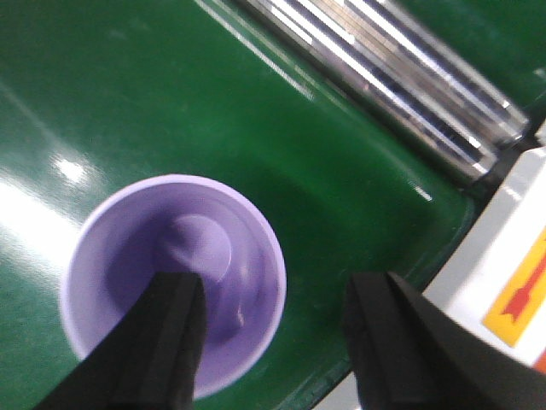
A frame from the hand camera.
What is the depth value of point (311, 56)?
=> 10.6 inches
How far does point (19, 203) lie from the point of view of this shot?
=> 9.3 inches
What's the 3D distance point (224, 48) to point (206, 360)?
=> 7.1 inches
Please give distance of point (411, 61) from point (309, 284).
=> 6.2 inches
In this image, is point (411, 61) over 6 inches away from the camera? (Y/N)
=> Y
